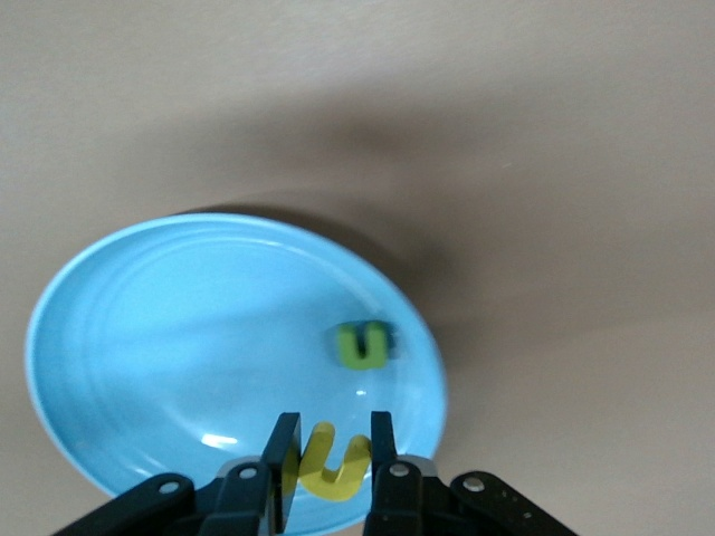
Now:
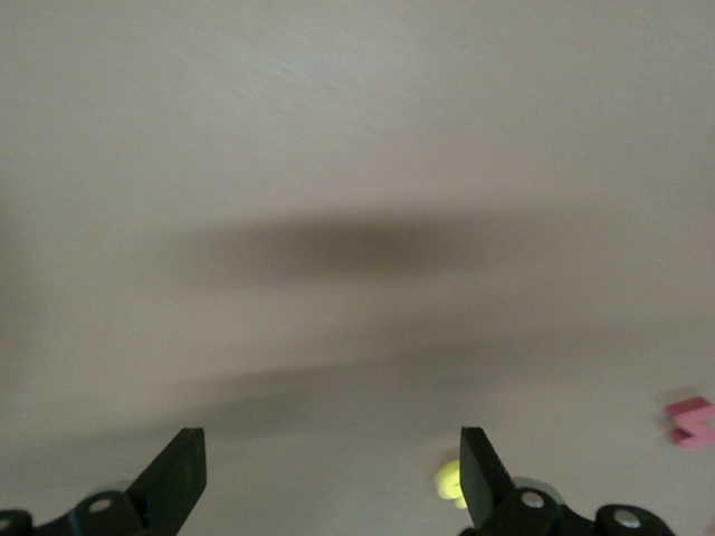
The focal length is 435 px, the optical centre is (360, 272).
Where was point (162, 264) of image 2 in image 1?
[596, 337]
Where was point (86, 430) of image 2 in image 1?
[501, 464]
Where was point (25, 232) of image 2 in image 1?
[484, 323]
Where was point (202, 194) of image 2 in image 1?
[647, 279]
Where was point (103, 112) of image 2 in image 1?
[574, 219]
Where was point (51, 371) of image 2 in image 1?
[482, 424]
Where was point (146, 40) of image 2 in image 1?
[629, 153]
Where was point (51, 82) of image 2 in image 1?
[534, 199]
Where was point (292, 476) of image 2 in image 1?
[665, 489]
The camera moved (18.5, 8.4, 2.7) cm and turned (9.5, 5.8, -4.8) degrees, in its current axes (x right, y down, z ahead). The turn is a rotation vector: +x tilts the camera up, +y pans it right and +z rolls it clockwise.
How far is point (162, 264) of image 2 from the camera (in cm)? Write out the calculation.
In image 1: (596, 337)
Lens distortion: small
With the camera's turn undone = (596, 337) rotated by (-9.5, -5.8, 4.8) degrees = (541, 426)
Disparity in x = 541 - 162 = 379 px
Pixels from centre = 541 - 360 = 181 px
Depth = (focal length * move right - pixels from centre * move ahead) / disparity = (435 * 18.5 - 181 * 2.7) / 379 = (8047.5 - 488.7) / 379 = 7558.8 / 379 = 19.9 cm
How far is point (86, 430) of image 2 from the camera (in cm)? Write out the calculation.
In image 1: (501, 464)
Lens distortion: small
With the camera's turn undone = (501, 464) rotated by (-9.5, -5.8, 4.8) degrees = (444, 562)
Disparity in x = 444 - 86 = 358 px
Pixels from centre = 444 - 360 = 84 px
Depth = (focal length * move right - pixels from centre * move ahead) / disparity = (435 * 18.5 - 84 * 2.7) / 358 = (8047.5 - 226.8) / 358 = 7820.7 / 358 = 21.8 cm
